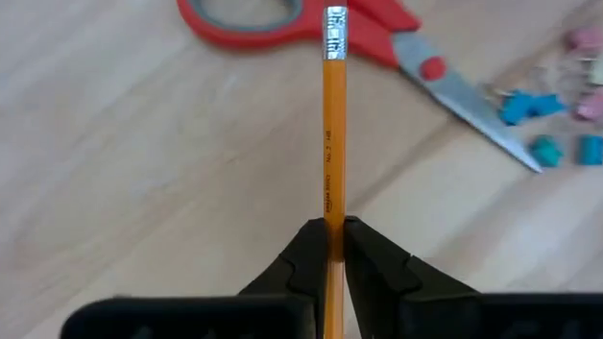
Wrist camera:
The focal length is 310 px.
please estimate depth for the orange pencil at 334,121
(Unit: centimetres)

8.8 centimeters.

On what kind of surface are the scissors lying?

A light wood-look surface

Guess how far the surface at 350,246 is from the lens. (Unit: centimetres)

8.9 centimeters.

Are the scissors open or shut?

The scissors appear to be shut.

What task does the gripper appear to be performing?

Picking up or moving a pencil

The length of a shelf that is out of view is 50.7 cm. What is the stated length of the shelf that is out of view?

The stated length of the shelf is 50.7 cm.

